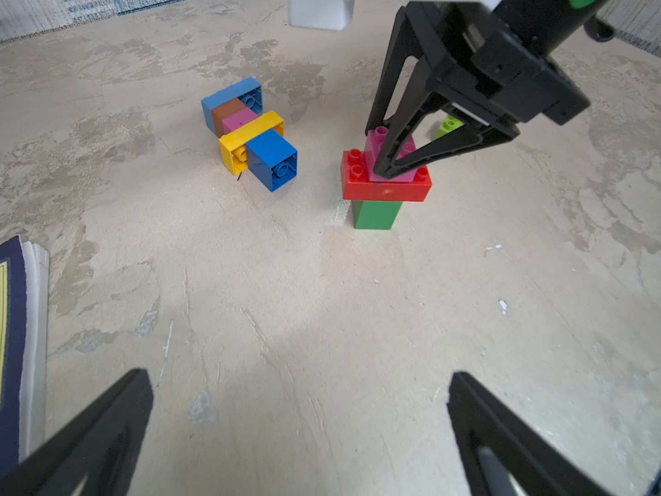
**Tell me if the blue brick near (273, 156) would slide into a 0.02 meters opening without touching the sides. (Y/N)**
N

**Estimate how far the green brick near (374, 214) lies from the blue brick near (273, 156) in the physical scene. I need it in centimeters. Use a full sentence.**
The distance of the blue brick near (273, 156) from the green brick near (374, 214) is about 9.7 centimeters.

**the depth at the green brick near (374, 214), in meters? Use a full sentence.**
The camera is separated from the green brick near (374, 214) by 0.250 meters.

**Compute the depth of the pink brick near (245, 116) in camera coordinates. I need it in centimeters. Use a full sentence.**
The pink brick near (245, 116) appears at a camera distance of 29.7 centimeters.

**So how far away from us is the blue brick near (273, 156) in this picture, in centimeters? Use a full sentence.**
Measured from the camera, the blue brick near (273, 156) is 26.8 centimeters away.

